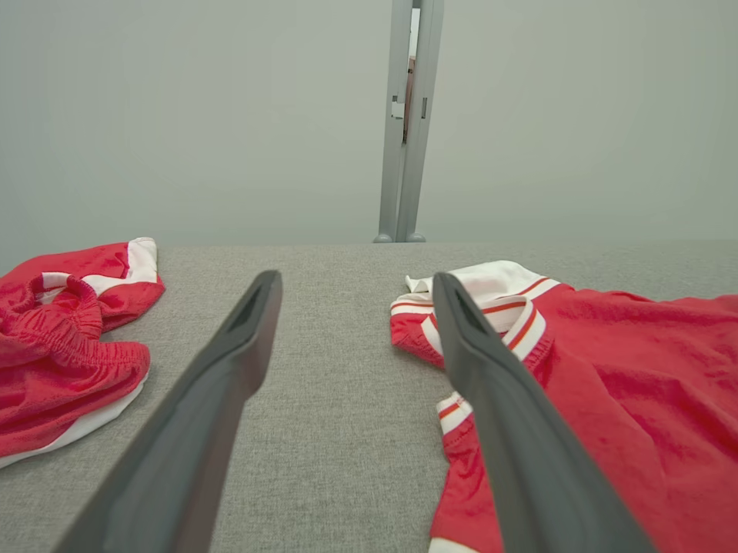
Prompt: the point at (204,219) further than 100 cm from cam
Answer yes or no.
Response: no

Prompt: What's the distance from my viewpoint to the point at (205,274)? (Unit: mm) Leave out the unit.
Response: 362

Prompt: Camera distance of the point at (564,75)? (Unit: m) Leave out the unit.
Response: 0.651

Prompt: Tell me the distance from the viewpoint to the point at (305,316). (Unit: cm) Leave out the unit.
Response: 30.7

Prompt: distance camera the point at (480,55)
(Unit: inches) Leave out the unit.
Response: 24.3

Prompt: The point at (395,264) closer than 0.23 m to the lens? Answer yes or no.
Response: no

